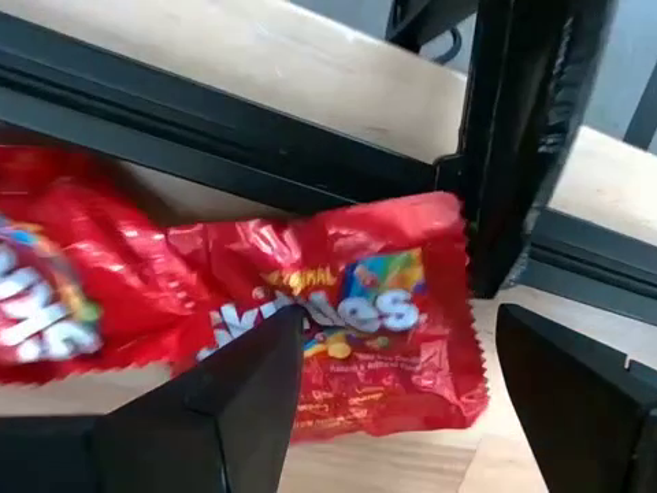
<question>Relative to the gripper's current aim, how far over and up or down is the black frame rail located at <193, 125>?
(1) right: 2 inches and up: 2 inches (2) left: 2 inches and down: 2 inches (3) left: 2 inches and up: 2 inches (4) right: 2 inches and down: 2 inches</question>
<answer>3</answer>
